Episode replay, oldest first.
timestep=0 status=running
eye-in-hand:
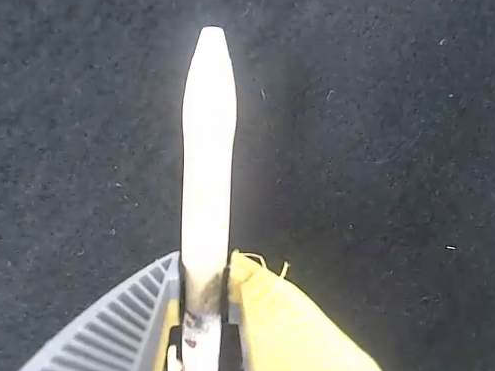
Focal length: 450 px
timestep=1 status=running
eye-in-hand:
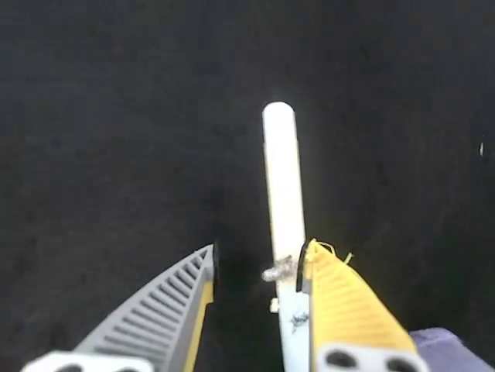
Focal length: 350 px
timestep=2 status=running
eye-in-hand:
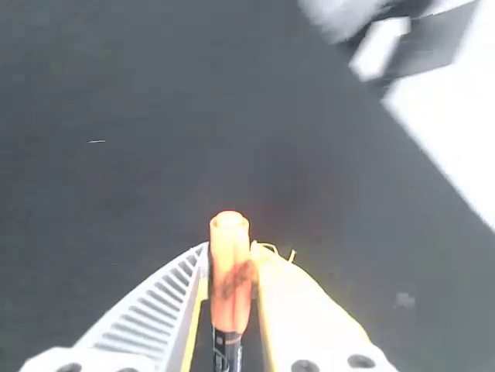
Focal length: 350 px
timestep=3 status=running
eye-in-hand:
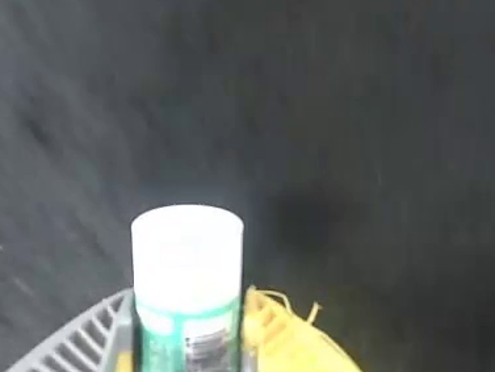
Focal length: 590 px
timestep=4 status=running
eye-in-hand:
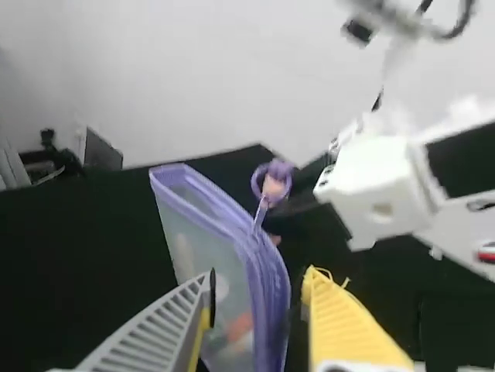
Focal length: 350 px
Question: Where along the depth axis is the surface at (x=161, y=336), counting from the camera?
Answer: ~8.6 cm

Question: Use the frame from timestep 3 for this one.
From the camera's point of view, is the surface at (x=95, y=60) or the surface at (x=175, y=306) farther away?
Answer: the surface at (x=95, y=60)

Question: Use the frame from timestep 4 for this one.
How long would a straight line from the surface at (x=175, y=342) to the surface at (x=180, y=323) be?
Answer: ~0.7 cm

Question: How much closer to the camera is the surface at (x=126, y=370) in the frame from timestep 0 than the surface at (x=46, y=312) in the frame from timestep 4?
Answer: 29.5 cm

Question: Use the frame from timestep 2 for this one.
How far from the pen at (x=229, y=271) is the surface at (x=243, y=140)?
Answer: ~27.0 cm

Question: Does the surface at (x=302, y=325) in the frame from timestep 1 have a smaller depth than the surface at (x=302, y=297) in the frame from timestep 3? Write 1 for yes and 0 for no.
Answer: 1

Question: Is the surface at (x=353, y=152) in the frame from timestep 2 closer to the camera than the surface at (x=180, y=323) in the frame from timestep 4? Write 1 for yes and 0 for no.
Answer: 0

